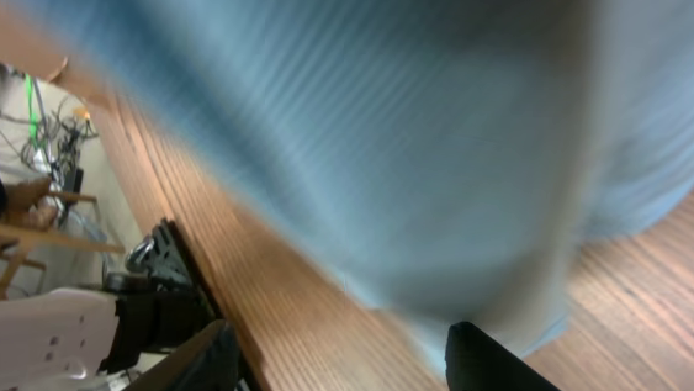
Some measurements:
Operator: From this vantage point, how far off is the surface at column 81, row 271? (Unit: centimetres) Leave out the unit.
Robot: 201
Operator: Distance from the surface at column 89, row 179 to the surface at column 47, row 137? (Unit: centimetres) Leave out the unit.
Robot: 61
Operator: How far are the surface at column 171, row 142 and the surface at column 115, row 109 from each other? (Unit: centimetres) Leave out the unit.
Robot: 20
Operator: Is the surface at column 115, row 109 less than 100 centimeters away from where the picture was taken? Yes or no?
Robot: yes
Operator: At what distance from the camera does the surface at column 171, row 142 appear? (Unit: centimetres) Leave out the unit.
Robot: 62
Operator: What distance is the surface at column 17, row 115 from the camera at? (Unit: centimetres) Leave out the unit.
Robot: 276
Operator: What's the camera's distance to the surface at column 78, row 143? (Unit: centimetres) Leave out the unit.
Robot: 234
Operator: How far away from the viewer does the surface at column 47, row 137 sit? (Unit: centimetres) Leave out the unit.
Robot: 248
